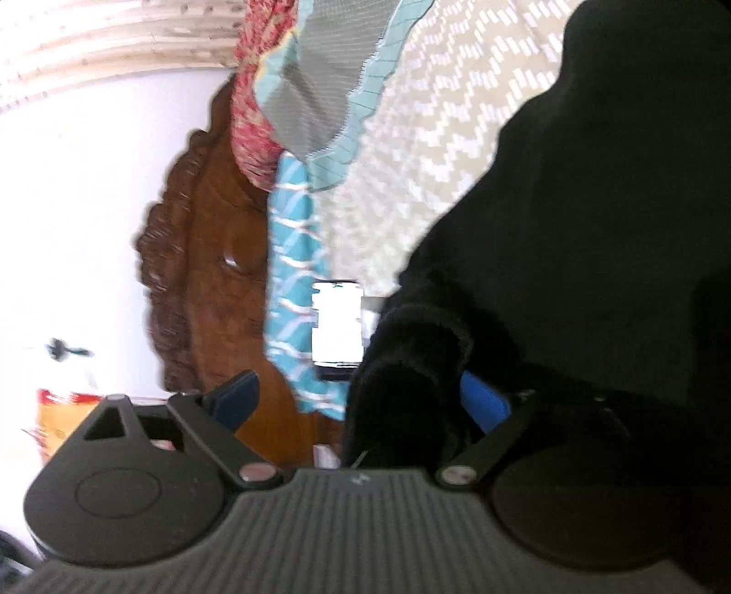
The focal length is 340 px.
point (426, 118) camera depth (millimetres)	253
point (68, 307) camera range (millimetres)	928
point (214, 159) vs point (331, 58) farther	point (214, 159)
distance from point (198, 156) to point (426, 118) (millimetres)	1075
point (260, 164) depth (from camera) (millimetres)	852
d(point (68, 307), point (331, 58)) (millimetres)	1217
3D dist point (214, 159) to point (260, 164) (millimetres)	340
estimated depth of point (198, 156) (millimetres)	1047
